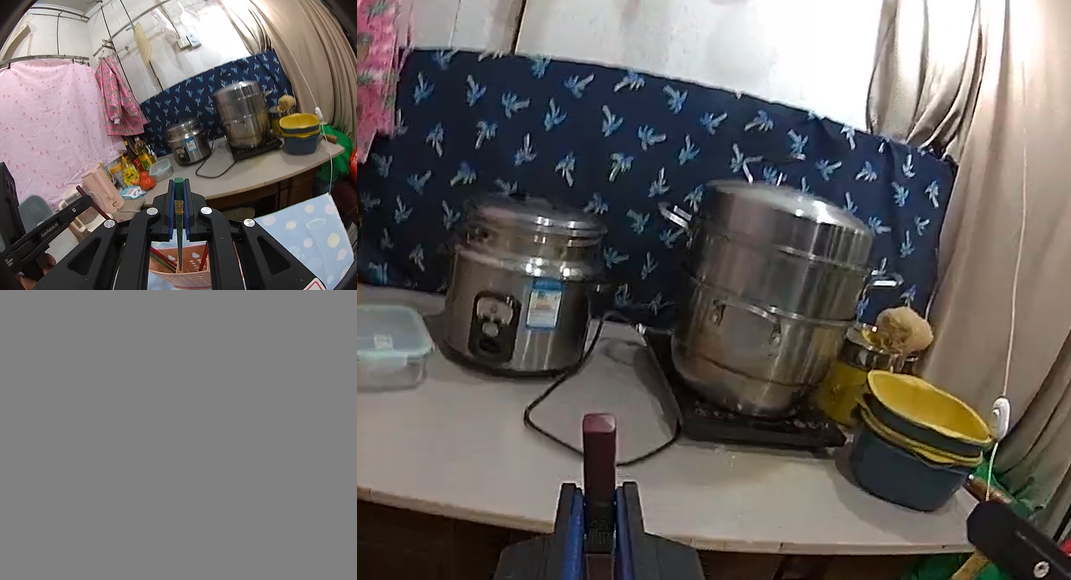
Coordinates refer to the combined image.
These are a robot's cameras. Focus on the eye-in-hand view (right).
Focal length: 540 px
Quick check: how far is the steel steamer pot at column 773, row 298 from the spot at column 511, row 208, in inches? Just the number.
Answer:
15.6
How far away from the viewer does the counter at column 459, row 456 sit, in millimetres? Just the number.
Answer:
557
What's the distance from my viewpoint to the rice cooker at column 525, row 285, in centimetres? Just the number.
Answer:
73.5
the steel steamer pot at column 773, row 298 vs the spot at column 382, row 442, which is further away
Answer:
steel steamer pot at column 773, row 298
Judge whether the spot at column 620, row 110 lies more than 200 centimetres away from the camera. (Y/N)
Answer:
N.
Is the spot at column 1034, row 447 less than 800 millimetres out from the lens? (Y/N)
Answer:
N.
